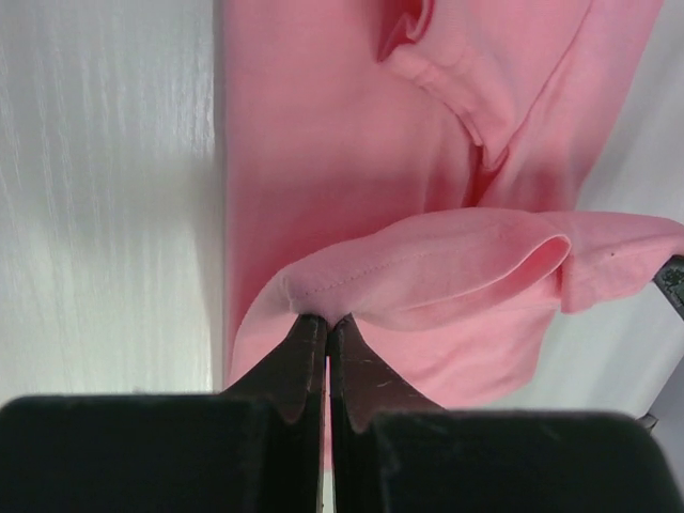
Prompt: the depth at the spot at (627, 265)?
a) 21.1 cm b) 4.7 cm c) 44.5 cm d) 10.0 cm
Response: a)

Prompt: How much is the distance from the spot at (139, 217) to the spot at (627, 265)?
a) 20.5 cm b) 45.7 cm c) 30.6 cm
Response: a)

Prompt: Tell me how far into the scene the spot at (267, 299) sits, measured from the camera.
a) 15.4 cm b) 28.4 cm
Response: a)

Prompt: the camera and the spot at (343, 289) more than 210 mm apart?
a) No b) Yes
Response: a)

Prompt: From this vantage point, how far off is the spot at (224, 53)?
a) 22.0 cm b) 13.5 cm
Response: b)

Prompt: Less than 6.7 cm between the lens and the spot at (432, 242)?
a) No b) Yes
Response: a)

